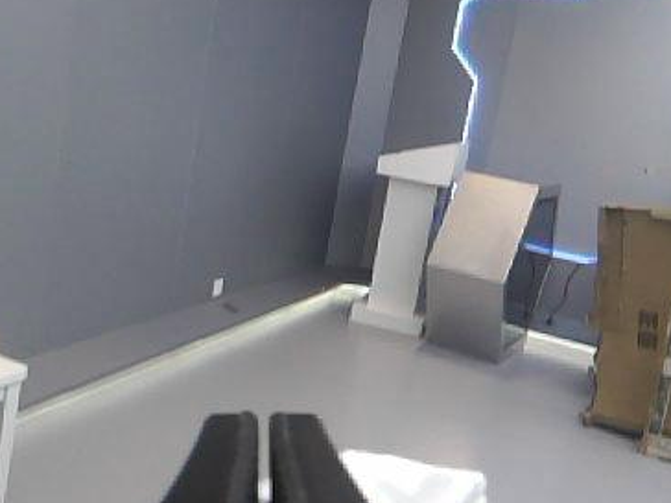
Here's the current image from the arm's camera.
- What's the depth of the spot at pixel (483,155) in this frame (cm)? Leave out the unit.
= 624.7
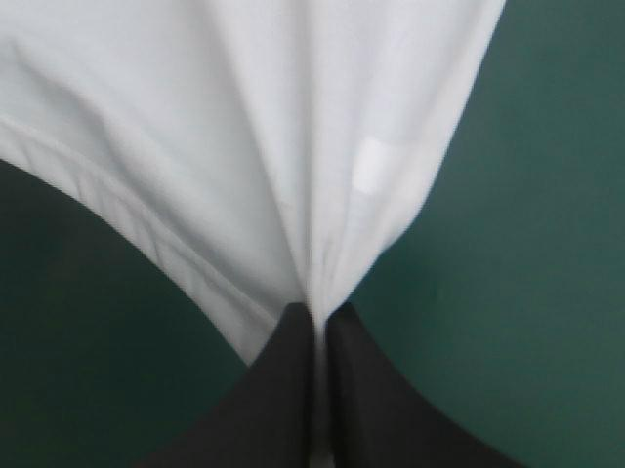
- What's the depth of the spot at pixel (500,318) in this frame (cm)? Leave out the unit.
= 25.8
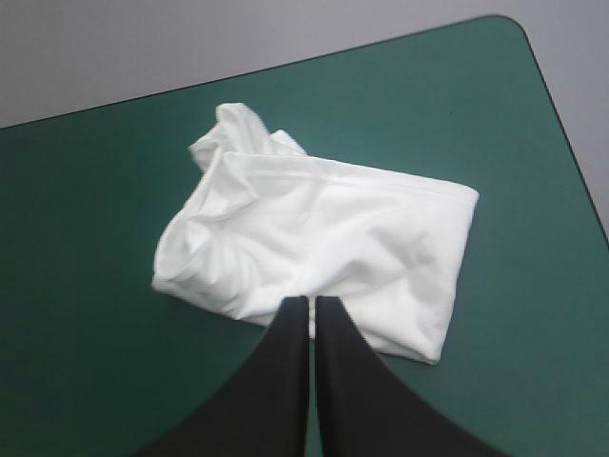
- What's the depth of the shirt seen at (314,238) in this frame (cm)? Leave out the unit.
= 42.8
